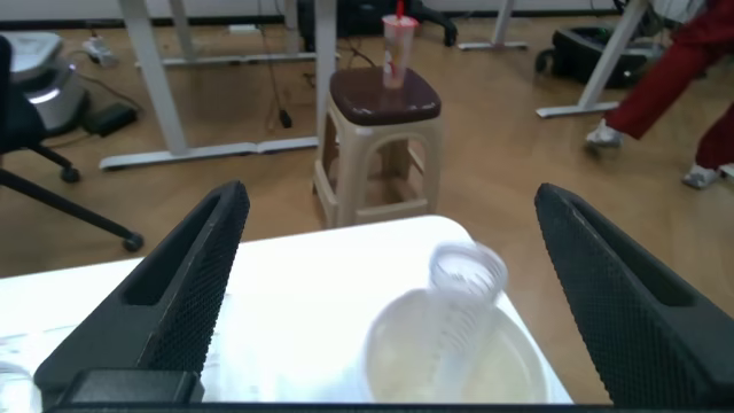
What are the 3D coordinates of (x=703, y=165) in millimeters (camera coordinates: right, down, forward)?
(1461, -192, 1584)

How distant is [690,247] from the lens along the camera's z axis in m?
1.348

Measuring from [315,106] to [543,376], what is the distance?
186.3cm

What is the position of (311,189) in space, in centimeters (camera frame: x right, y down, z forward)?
(-20.0, -7.9, 142.0)

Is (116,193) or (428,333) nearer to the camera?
(428,333)

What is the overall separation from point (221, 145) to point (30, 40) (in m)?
0.898

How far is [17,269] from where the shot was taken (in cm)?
108.6

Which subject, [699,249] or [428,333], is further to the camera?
[699,249]

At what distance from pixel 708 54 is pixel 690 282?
792 mm

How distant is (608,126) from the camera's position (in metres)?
1.596

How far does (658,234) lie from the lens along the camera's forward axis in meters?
1.382

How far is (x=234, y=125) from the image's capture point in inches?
67.18

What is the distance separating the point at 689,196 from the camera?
61.34 inches

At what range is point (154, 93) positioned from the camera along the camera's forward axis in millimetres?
1270

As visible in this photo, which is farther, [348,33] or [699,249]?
[348,33]

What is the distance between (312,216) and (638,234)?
3.971 feet

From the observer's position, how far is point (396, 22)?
0.942 m
